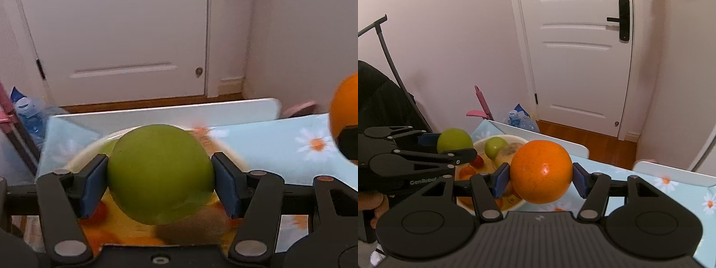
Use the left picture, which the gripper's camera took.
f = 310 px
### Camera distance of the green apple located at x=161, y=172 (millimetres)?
121 millimetres

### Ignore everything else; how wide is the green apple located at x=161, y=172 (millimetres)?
47 millimetres

